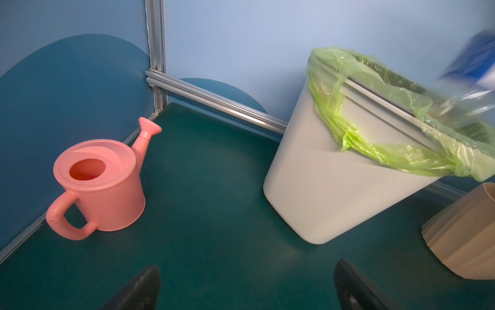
Input: In 3D, how far are the fingertips from the pink watering can in inches? Answer in JSON.
Output: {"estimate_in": 10.9}
